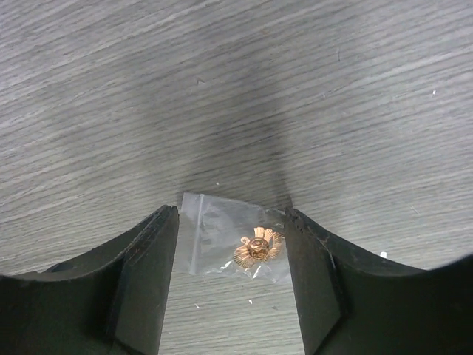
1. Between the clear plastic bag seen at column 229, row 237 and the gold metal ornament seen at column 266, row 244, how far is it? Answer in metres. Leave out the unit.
0.022
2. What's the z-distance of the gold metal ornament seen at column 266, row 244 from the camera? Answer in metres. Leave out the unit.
0.151
